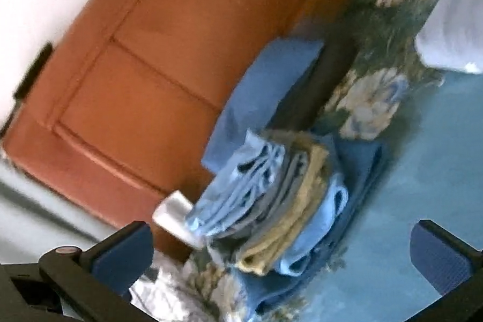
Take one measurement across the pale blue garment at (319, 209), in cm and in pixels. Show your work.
Real span ≈ 22.4 cm
Edges: (296, 275), (338, 158)
Span in the image = sqrt((338 - 296)^2 + (275 - 158)^2) = 124 px
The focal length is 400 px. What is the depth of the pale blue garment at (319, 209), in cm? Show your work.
Depth = focal length * real span / span in the image = 400 * 22.4 / 124 = 72.3 cm
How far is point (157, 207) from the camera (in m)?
1.008
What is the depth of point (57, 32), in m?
1.003
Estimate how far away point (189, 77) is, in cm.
104.7
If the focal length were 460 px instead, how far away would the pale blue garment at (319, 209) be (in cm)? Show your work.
Depth = focal length * real span / span in the image = 460 * 22.4 / 124 = 83.1 cm
